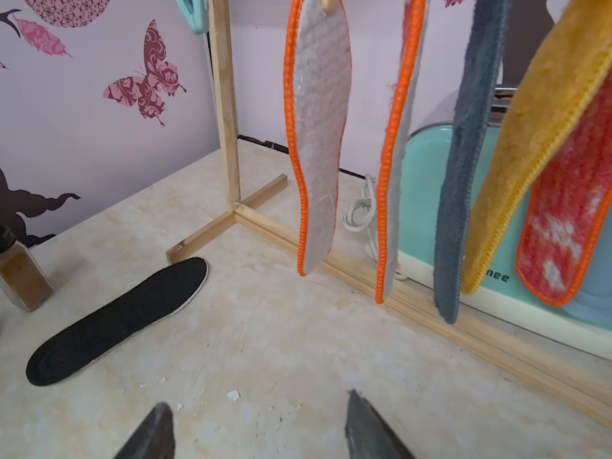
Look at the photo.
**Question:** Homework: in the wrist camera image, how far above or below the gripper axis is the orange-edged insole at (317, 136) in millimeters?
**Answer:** 51 mm up

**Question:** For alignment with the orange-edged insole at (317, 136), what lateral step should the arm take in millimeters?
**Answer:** 34 mm right

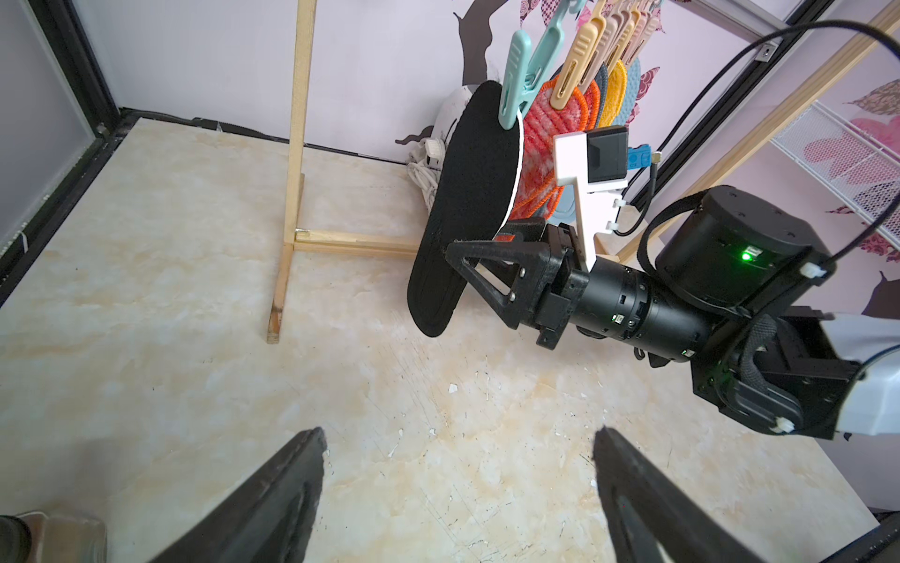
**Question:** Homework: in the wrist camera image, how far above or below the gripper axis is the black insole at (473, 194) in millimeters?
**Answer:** 22 mm up

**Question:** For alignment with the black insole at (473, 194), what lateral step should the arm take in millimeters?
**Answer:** 17 mm right

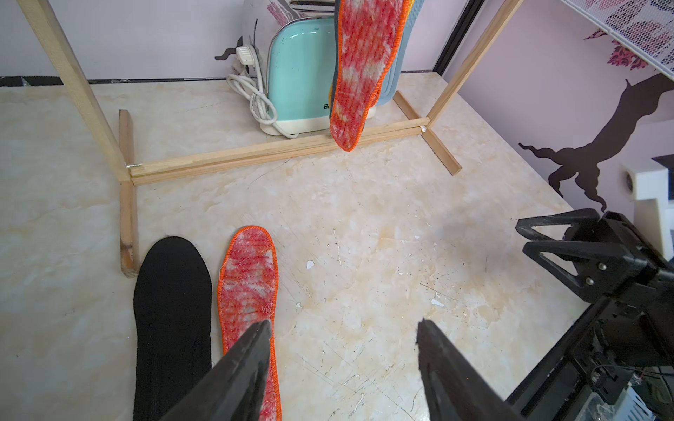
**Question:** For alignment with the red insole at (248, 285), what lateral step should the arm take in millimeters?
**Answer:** 119 mm left

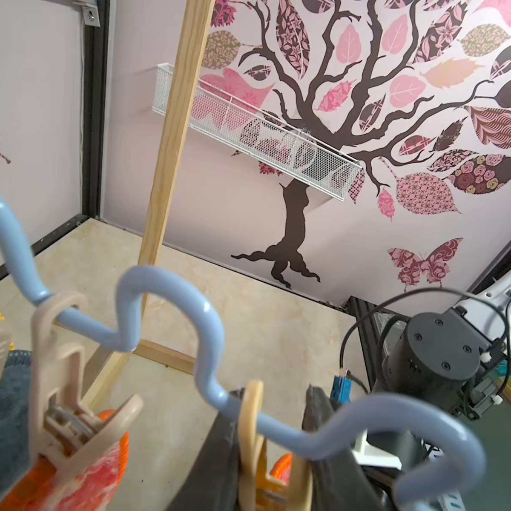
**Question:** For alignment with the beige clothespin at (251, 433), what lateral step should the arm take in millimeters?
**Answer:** 5 mm left

